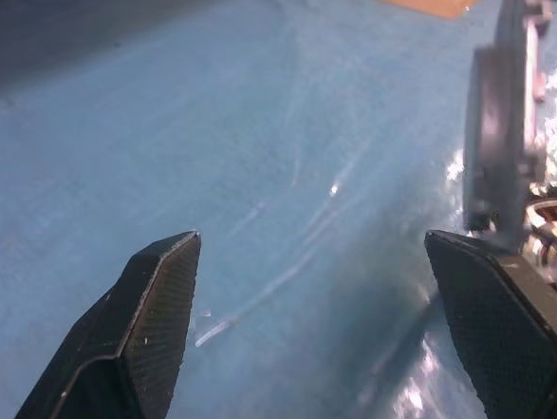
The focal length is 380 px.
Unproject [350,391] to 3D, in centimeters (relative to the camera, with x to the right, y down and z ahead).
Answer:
(2.9, 7.2, 14.7)

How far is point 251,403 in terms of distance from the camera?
0.14 metres

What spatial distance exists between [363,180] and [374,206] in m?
0.02

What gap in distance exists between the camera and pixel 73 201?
0.21 meters

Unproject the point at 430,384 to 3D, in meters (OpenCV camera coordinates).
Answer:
(0.061, 0.070, 0.148)

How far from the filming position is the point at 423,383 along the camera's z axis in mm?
149

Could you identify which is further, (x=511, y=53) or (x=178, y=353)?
(x=511, y=53)

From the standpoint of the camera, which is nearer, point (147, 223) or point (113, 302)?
point (113, 302)

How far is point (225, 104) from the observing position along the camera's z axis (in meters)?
0.28

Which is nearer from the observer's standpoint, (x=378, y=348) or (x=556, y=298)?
(x=556, y=298)

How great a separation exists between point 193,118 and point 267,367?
180mm

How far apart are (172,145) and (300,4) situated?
248 millimetres

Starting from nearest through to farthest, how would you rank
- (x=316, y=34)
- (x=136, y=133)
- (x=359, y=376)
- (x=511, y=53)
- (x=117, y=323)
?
(x=117, y=323), (x=511, y=53), (x=359, y=376), (x=136, y=133), (x=316, y=34)

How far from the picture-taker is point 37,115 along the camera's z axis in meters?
0.27

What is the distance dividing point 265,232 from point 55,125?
0.588 ft

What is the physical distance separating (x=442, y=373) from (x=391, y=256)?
5.8cm

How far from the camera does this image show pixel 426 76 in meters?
0.30

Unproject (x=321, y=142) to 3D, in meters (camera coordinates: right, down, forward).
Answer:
(0.028, -0.043, 0.245)

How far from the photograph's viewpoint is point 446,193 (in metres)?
0.22

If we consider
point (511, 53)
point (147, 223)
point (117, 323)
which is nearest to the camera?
point (117, 323)

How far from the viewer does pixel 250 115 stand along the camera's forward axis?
0.874 ft

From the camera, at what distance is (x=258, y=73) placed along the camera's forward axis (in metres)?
0.30

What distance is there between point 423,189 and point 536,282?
15.6cm
